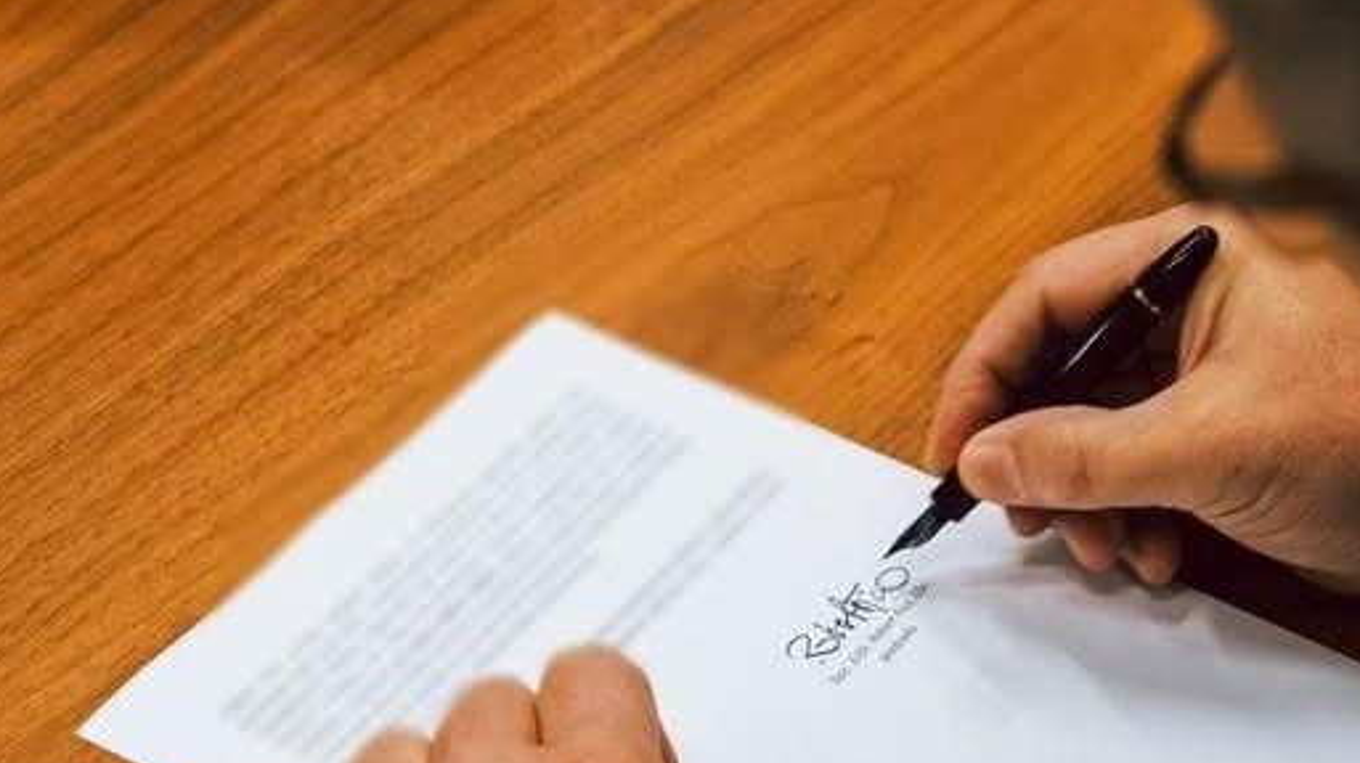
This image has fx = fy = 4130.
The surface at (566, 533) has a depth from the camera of 1.080 meters.
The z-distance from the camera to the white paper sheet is 1.023 meters.
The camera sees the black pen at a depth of 1.082 meters.
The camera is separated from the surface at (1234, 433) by 1.040 meters.
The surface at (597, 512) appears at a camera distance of 1.085 meters.
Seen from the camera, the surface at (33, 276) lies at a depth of 1.160 meters.
